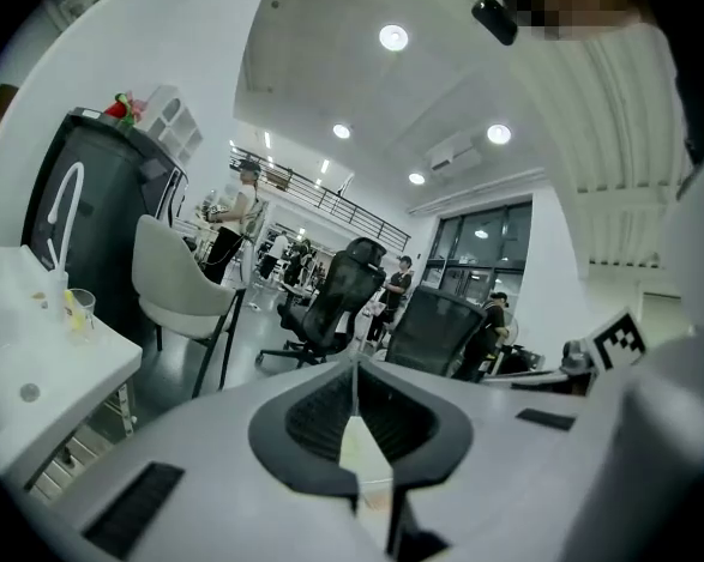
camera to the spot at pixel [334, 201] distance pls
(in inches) The camera is 235in from the spot at pixel [334, 201].
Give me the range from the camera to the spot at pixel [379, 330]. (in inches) Close to 111in.
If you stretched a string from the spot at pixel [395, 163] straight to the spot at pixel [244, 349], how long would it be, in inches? Close to 260in.
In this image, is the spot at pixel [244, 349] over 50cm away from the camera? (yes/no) yes
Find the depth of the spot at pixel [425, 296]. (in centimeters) Close to 100cm.
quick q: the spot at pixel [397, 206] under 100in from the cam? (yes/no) no
